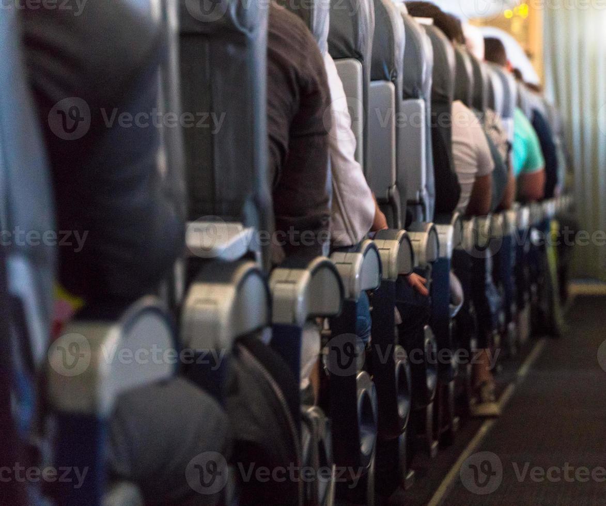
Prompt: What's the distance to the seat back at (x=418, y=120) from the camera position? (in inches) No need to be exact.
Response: around 165 inches

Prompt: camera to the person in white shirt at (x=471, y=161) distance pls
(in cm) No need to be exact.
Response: around 473 centimetres

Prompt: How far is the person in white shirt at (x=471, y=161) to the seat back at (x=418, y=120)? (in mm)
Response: around 580 millimetres

